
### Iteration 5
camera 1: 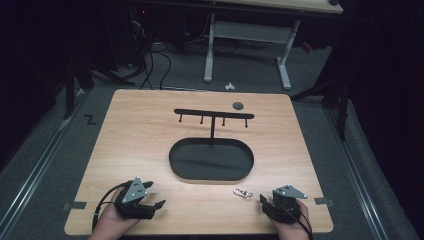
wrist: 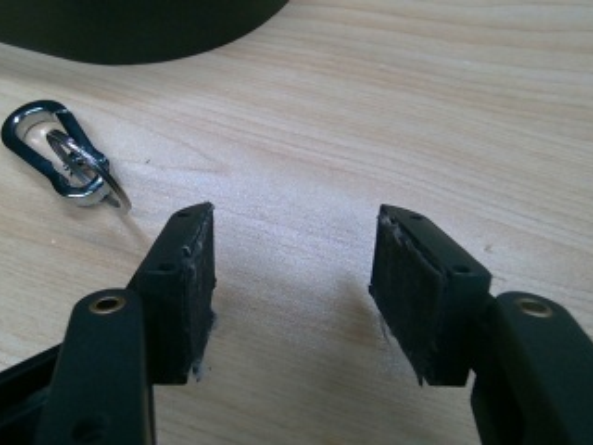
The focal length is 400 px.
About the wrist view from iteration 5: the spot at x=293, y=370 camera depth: 10.6cm

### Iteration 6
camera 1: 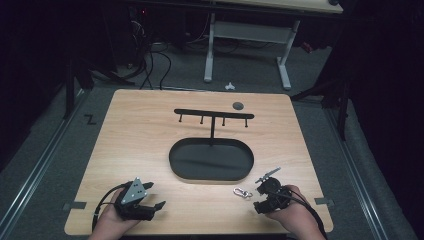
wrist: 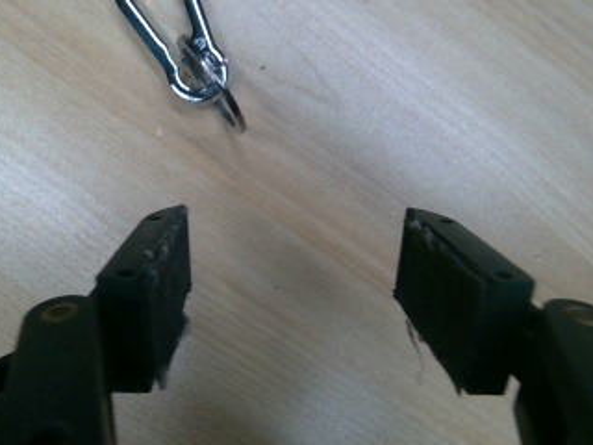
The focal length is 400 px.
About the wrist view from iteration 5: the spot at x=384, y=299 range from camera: 9.8cm
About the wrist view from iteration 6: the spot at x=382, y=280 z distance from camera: 13.5cm
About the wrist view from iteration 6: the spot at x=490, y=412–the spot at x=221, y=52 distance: 14.9cm
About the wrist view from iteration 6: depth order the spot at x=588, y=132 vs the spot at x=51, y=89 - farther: the spot at x=588, y=132
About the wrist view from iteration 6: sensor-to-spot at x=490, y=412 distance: 14.3cm
